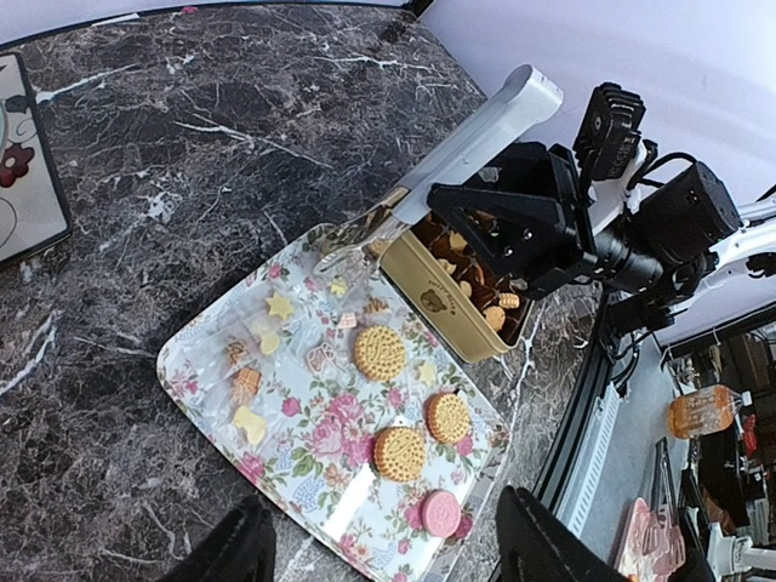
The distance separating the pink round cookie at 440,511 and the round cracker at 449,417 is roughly 88 mm.
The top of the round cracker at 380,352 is 15 mm above the work surface.
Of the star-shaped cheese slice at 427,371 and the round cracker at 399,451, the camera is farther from the star-shaped cheese slice.
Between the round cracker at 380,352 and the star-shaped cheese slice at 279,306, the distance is 94 mm.
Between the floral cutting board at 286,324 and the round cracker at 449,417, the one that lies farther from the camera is the round cracker.
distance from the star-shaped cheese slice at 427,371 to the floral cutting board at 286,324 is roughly 145 mm
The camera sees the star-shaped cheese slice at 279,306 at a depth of 324 mm.
